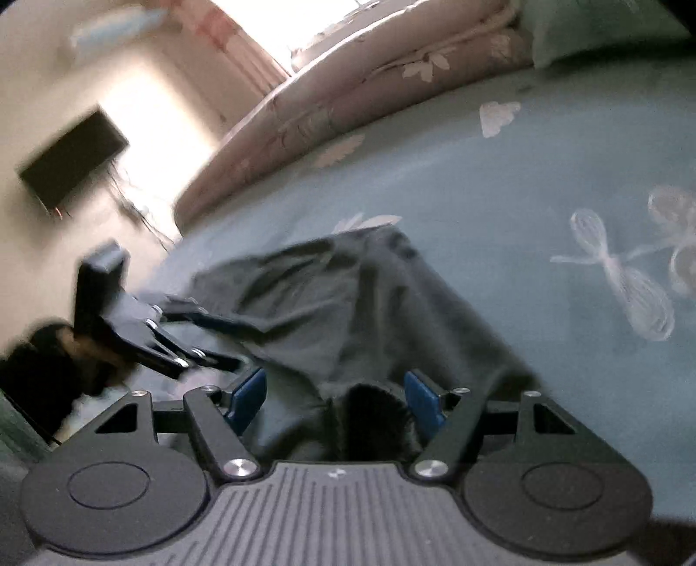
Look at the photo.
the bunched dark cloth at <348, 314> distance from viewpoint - 28.8 cm
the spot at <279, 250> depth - 47.3 cm
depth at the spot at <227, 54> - 180.9 cm
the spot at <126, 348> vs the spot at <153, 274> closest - the spot at <126, 348>
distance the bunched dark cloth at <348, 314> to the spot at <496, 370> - 15.6 cm
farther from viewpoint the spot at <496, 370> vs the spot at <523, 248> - the spot at <523, 248>
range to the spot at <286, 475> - 5.5 cm
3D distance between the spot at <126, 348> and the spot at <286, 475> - 27.1 cm
